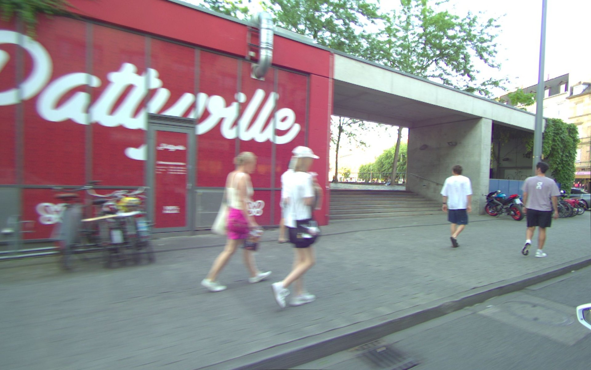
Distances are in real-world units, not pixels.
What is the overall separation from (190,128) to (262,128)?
73.0 inches

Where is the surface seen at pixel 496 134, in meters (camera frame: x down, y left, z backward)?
(-3.23, -12.65, -19.30)

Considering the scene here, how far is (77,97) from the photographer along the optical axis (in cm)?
586

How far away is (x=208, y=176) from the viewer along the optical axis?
7.29 meters

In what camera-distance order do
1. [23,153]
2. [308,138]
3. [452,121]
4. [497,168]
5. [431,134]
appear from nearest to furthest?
[23,153], [308,138], [452,121], [431,134], [497,168]

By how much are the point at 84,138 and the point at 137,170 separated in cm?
109

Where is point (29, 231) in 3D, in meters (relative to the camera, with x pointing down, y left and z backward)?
(0.77, 4.93, -5.57)

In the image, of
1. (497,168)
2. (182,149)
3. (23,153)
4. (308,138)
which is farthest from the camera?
(497,168)

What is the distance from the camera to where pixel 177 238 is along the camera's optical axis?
262 inches

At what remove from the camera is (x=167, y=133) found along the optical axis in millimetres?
6780

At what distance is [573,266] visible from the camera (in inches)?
234

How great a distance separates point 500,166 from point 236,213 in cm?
2336

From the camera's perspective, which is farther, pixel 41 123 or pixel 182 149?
pixel 182 149

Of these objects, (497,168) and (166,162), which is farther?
(497,168)

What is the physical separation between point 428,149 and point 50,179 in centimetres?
1523

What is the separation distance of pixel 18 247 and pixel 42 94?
8.88 feet

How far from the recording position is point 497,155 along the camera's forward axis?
21.3 meters

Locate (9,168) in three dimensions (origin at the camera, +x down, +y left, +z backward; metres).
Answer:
(-0.32, 5.16, -5.41)

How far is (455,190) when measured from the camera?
21.6 ft

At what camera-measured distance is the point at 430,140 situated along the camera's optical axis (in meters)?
15.5

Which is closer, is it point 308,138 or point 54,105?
point 54,105

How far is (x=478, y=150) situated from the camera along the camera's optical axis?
13530 mm

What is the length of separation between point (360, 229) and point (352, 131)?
85.1ft
